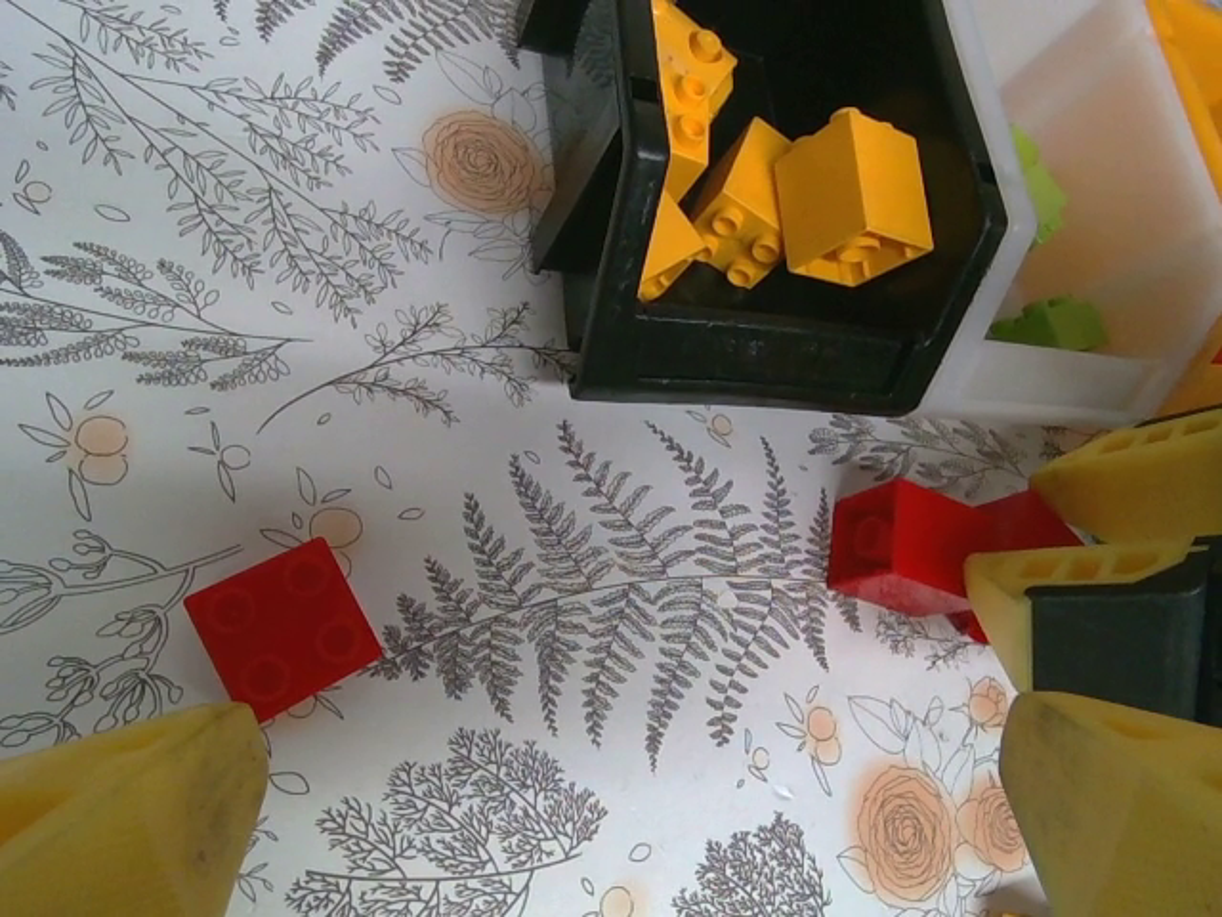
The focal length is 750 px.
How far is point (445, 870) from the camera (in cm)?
17.8
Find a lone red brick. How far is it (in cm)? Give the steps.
Location: (285, 625)
Edges: (252, 566), (316, 694)
Apparent span = √((316 − 252)² + (694 − 566)²) = 143 px
Real span ≈ 3.1 cm
Distance from the camera = focal length × real span ÷ apparent span = 750 × 3.1 ÷ 143 = 16.3 cm
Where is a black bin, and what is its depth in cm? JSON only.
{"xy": [764, 363], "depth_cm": 21.8}
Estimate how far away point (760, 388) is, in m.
0.220
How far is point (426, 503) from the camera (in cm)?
20.3
